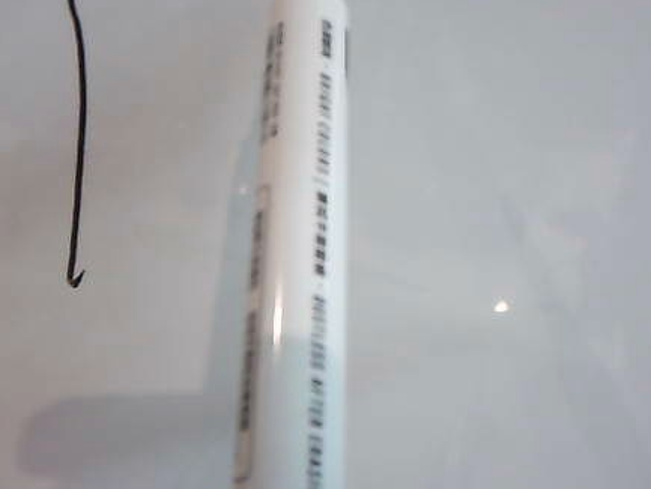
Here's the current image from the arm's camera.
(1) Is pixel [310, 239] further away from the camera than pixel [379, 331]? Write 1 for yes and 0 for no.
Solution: 0
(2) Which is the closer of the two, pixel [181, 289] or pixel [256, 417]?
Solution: Pixel [256, 417]
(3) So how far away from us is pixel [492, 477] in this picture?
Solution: 23.3 cm
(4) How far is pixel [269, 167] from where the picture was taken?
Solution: 10.8 cm
